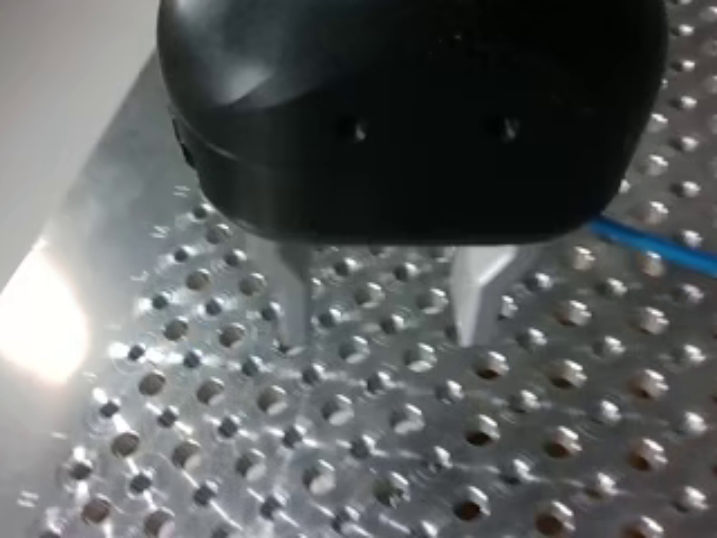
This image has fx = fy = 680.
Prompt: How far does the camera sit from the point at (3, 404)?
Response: around 21.2 cm

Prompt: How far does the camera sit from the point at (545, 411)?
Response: around 18.3 cm

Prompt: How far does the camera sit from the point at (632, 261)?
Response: around 20.5 cm

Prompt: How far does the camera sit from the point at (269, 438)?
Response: around 19.1 cm

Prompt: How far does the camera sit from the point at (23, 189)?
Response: around 27.5 cm

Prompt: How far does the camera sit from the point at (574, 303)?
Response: around 20.0 cm

